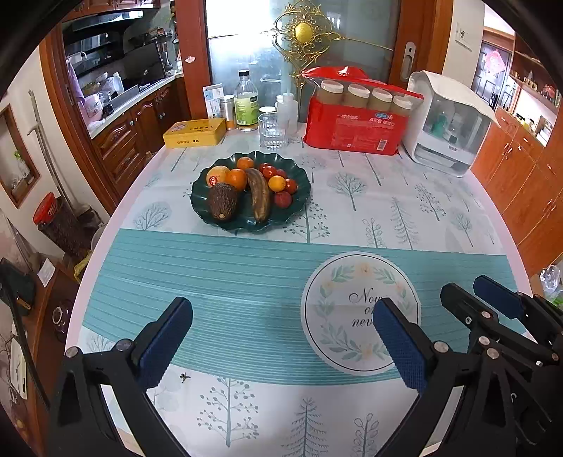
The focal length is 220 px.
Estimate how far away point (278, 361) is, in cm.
25.8
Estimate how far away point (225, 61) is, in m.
0.521
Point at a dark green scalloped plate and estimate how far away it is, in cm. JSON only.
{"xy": [245, 221], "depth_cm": 39.0}
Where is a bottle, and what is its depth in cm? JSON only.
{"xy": [245, 92], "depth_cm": 52.3}
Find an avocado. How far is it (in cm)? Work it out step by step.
Pixel: (221, 199)
Edges: (219, 221), (225, 183)
Size in pixels = √((225 − 219)² + (221 − 183)²) = 38 px
Actual size ≈ 6.7 cm
Depth = focal length × actual size ÷ size in pixels = 220 × 6.7 ÷ 38 = 38.8 cm
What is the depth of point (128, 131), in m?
1.116
